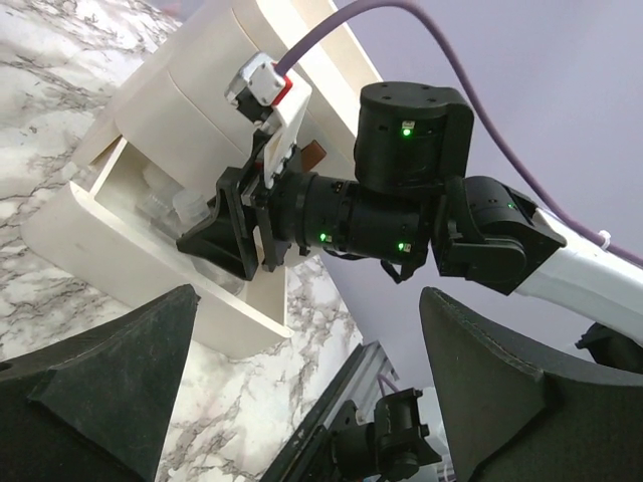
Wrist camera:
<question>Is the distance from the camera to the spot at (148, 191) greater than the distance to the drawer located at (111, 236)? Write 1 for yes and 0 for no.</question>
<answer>1</answer>
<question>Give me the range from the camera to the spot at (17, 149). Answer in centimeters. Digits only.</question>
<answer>35.4</answer>
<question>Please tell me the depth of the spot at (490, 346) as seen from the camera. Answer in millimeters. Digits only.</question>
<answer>89</answer>
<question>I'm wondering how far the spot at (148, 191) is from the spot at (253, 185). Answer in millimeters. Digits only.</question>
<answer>234</answer>
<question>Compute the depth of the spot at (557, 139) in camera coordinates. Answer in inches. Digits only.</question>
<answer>23.7</answer>
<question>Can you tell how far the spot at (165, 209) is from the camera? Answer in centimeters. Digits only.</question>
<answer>42.6</answer>
